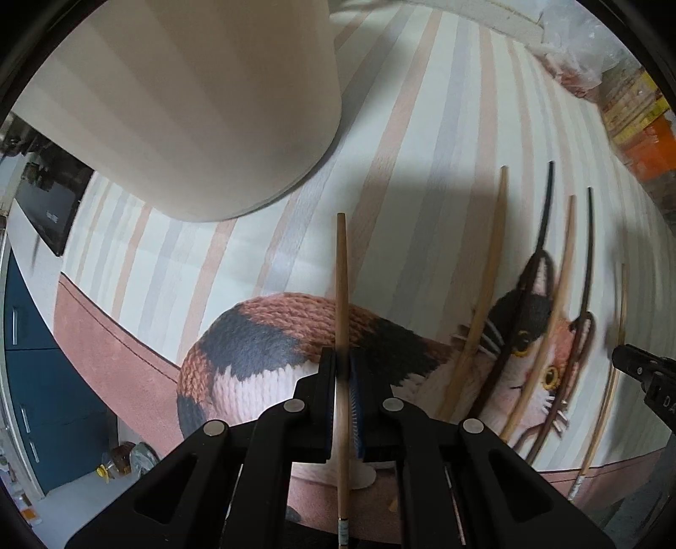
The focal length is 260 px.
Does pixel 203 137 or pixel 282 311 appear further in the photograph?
pixel 282 311

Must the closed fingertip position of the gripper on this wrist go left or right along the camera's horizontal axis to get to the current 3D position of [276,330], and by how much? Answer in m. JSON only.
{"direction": "left", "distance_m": 0.036}

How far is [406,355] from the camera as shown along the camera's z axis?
0.14 metres

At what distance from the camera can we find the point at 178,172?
8.8 cm

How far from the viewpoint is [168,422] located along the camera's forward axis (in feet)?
0.47

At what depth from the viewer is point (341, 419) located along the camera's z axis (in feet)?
0.41

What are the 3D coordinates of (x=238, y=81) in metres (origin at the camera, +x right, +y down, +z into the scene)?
(-0.035, -0.070, 0.062)

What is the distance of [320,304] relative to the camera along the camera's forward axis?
0.14 m

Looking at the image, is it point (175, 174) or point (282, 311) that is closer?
point (175, 174)

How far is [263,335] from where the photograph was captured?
0.14 meters

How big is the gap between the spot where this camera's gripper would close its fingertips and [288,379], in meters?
0.04

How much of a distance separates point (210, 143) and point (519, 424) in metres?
0.23

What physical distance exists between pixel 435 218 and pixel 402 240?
2.6 cm

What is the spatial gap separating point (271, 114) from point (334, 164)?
6.7 centimetres

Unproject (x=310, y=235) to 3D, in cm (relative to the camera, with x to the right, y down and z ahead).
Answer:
(-1.7, -3.0, 14.6)

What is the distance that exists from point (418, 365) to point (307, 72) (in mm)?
158

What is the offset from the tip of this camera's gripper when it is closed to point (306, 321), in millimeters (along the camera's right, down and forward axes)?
(-18, -16, 10)

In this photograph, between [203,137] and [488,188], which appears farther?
[488,188]

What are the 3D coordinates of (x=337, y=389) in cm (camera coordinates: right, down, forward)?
(-0.1, 5.3, 12.7)

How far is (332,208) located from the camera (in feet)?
0.48

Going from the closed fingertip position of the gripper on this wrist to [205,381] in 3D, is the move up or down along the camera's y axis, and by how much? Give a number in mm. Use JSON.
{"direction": "down", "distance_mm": 26}

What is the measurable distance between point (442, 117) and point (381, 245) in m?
0.11

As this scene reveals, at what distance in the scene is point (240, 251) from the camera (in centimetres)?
14.7

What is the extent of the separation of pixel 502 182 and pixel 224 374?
22.3cm

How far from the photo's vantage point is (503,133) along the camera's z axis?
0.14 meters
